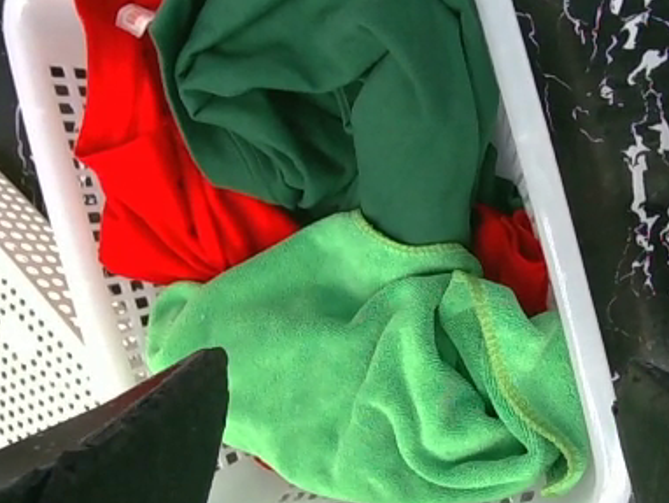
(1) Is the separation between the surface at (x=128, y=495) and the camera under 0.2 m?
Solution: yes
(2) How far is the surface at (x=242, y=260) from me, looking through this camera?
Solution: 0.380 m
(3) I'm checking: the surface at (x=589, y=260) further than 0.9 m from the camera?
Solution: no
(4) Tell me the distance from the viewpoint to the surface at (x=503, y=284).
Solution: 0.311 m
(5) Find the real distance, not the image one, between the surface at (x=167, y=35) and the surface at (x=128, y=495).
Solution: 0.263 m
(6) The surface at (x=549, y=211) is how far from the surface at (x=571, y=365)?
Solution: 0.064 m
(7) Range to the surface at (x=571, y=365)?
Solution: 0.271 m
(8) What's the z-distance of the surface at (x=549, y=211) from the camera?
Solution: 0.266 m
